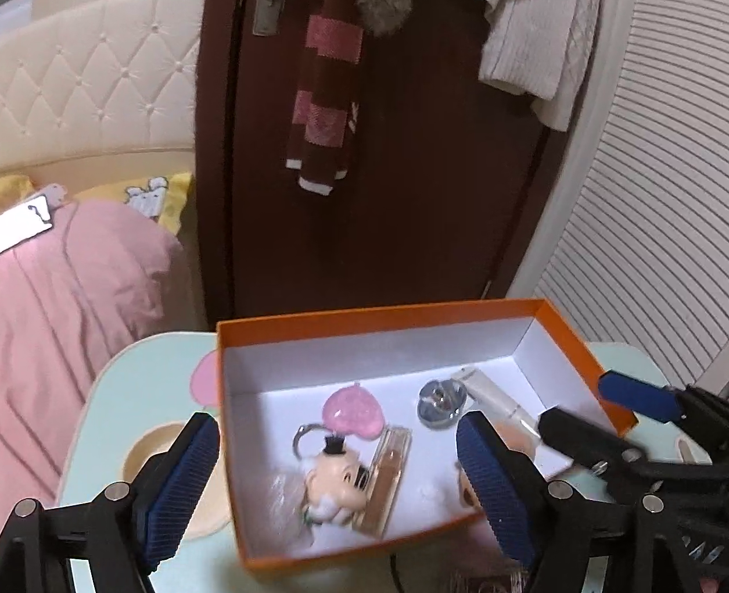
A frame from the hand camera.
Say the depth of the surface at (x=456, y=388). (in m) about 0.231 m
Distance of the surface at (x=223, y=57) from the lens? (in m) about 0.489 m
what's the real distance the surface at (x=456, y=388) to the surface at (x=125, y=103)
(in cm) about 71.9 cm
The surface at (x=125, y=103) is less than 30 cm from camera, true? no
